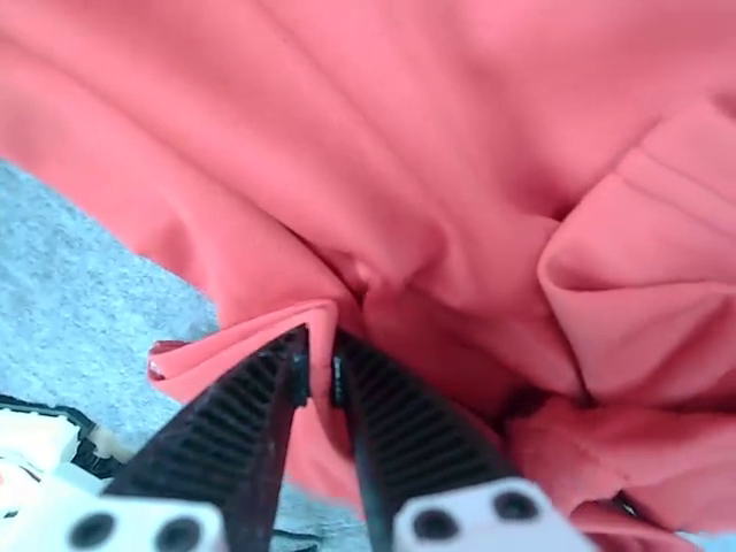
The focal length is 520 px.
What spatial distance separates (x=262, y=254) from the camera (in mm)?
136

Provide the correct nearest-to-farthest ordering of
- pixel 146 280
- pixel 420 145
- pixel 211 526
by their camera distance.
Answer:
pixel 211 526 < pixel 420 145 < pixel 146 280

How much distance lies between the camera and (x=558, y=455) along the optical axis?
120 mm

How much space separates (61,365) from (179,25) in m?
0.161

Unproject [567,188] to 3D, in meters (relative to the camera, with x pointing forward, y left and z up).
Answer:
(0.113, -0.045, 0.018)

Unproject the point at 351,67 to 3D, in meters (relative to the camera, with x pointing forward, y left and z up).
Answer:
(0.109, 0.002, 0.042)

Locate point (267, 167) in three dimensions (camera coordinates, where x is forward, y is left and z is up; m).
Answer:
(0.121, 0.022, 0.024)

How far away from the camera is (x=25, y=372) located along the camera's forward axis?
0.223m

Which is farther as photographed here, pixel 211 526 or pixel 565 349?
pixel 565 349

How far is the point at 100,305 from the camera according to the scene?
0.606 ft

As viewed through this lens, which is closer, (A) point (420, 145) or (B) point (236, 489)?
(B) point (236, 489)

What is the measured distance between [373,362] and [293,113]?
5.8cm

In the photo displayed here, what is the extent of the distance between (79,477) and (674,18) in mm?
254

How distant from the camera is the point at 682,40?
3.63 inches

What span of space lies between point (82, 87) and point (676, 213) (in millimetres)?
134

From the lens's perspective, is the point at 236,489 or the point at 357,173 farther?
the point at 357,173

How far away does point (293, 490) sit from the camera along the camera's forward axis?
0.779 ft

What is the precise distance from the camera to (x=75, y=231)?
165 mm

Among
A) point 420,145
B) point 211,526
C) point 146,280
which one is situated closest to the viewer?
point 211,526

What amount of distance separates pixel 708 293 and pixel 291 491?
19.0 centimetres

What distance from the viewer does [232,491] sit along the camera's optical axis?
8.1 centimetres

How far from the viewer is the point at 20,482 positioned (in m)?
0.233

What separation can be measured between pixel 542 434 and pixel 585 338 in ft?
0.082
